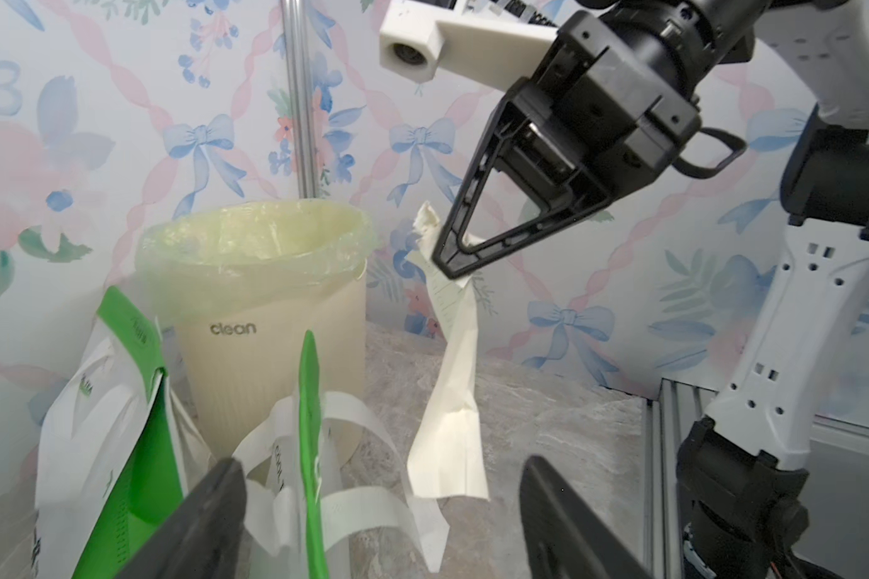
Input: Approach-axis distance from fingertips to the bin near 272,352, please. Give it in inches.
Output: Around 11.3 inches
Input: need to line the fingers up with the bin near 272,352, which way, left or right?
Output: Left
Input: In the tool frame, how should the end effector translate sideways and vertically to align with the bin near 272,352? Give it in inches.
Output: 4.6 inches left, then 8.7 inches down
